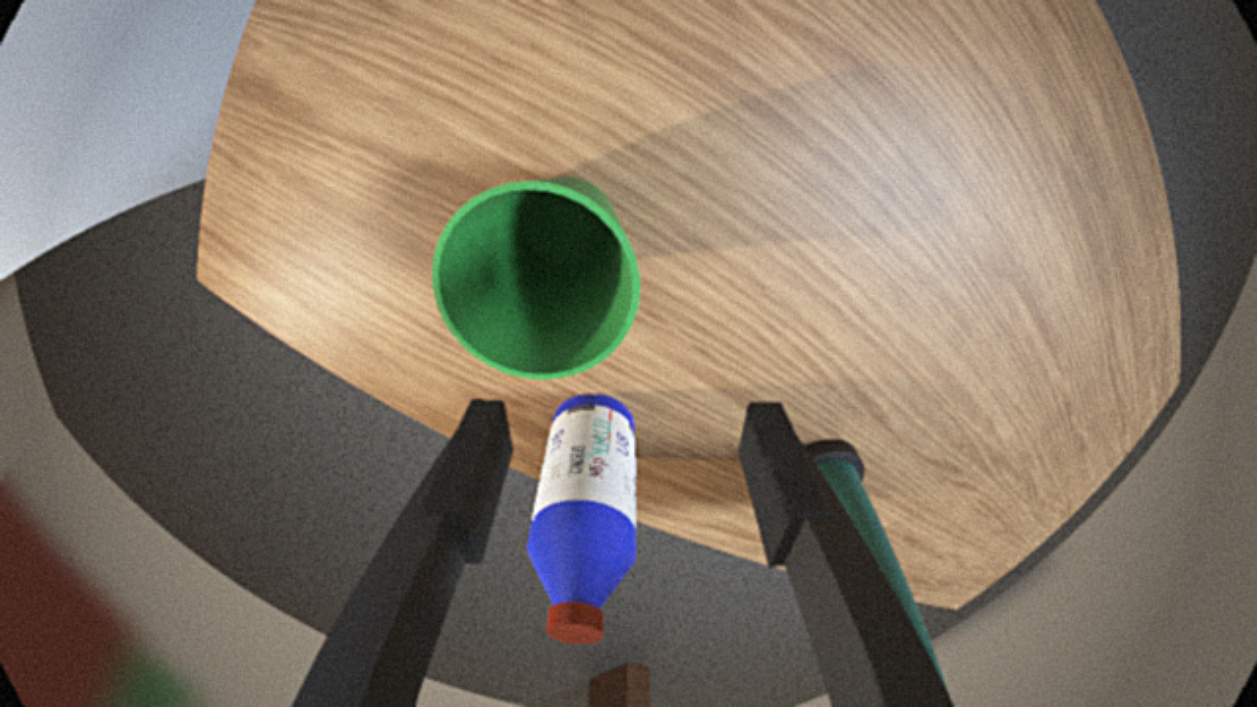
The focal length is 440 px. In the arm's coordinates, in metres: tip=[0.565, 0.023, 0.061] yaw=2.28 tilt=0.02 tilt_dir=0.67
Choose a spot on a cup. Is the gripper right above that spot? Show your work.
Cup: pixel (537, 277)
Where the gripper would land: (626, 329)
Gap right in the image ≈ -0.053 m
Gap up in the image ≈ -0.008 m (measured parallel to the ground, though from here the point appears above the landing spot)
Image right, in the arm's axes = (cos(yaw), sin(yaw)) = (cos(2.28), sin(2.28)) = (-0.651, 0.759)
Image up, in the arm's axes = (-sin(yaw), cos(yaw)) = (-0.759, -0.651)
Move = gap right · image right + gap up · image up = -0.053 · (-0.651, 0.759) + (-0.008) · (-0.759, -0.651) = (0.041, -0.035) m
Goal = tip + move = (0.565, 0.023) + (0.041, -0.035) = (0.606, -0.012) m
Length of the move = √(0.041² + (-0.035)²) = 0.054 m
Lined up (within 0.02 m)? 0.054 ≥ 0.02, so no
